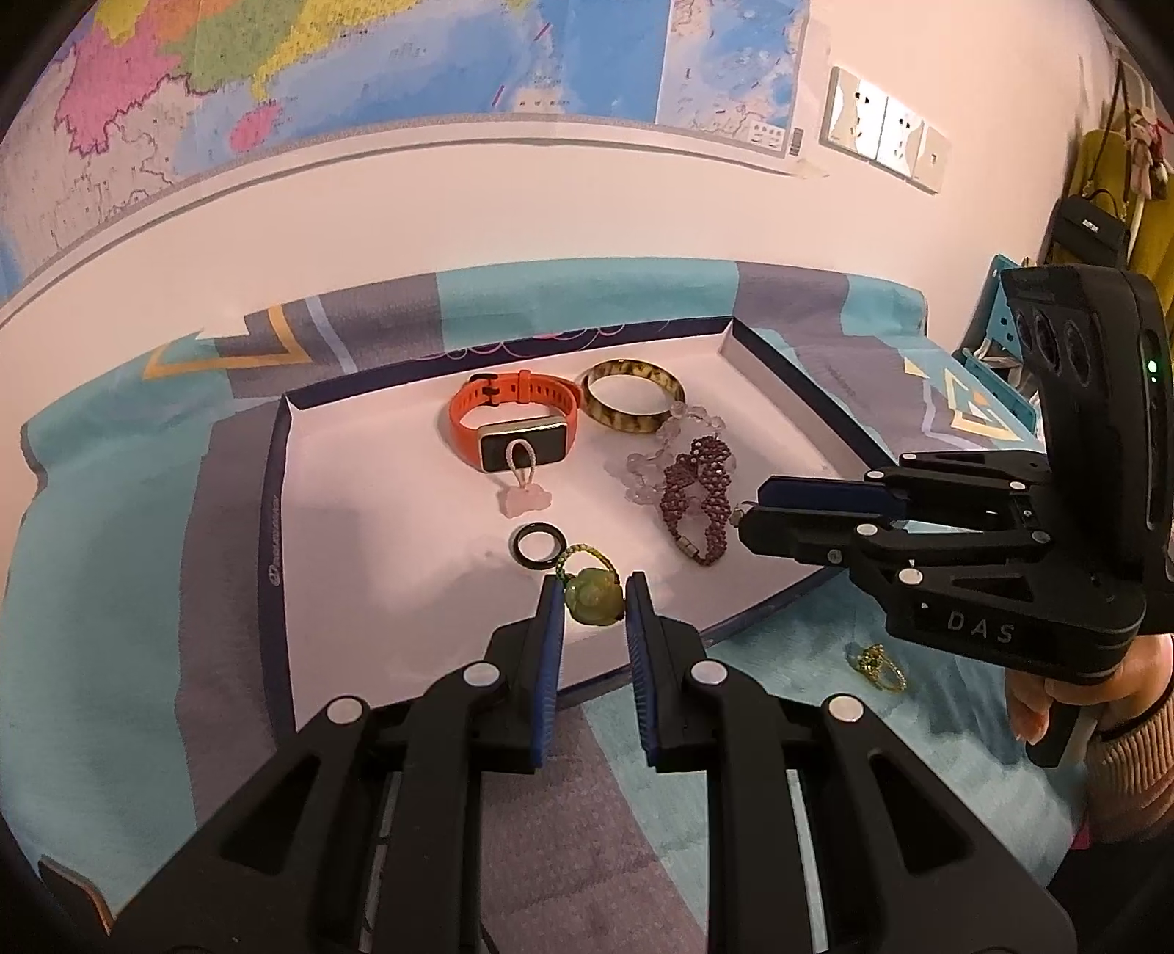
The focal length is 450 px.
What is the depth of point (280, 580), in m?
0.14
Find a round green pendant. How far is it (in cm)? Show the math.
Pixel: (593, 594)
Endpoints: (594, 567), (594, 625)
Apparent size = 625 - 567 = 58 px
Physical size ≈ 1.6 cm
Distance = focal length * physical size / apparent size = 450 * 1.6 / 58 = 12.4 cm
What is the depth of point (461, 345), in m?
0.31
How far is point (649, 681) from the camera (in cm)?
7.9
